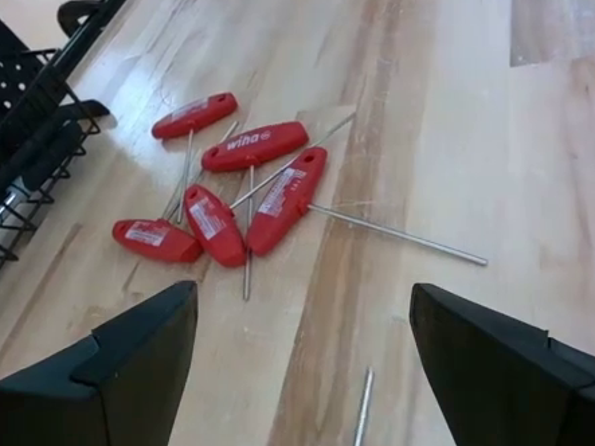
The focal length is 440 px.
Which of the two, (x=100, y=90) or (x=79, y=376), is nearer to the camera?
(x=79, y=376)

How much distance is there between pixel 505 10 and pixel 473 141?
4.69 inches

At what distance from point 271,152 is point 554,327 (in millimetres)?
185

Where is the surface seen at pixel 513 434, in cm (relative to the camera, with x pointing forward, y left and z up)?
(7.1, -3.4, -3.4)

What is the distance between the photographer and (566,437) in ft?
0.200

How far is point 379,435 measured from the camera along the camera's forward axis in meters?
0.178

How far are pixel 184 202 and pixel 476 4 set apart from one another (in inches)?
9.65

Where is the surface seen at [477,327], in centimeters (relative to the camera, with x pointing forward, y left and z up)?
(8.1, -3.2, -1.9)

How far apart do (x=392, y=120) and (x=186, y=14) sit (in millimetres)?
344

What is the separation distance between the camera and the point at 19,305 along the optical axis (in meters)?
0.308

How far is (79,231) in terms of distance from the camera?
0.332 meters

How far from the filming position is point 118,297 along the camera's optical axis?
275mm

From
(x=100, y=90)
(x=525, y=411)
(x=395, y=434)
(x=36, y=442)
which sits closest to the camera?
(x=36, y=442)

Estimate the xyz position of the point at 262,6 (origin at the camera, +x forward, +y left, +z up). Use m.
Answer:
(0.440, 0.036, 0.220)

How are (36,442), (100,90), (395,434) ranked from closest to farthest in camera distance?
1. (36,442)
2. (395,434)
3. (100,90)

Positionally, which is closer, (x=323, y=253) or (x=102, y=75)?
(x=323, y=253)

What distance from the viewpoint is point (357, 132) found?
28.3cm

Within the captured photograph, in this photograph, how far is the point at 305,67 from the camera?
346 mm

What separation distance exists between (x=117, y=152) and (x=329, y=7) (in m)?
0.228

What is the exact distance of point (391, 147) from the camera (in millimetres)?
266

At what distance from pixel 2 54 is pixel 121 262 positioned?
0.838 ft

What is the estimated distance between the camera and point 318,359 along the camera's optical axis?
20.5 cm

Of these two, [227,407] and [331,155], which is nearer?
[227,407]
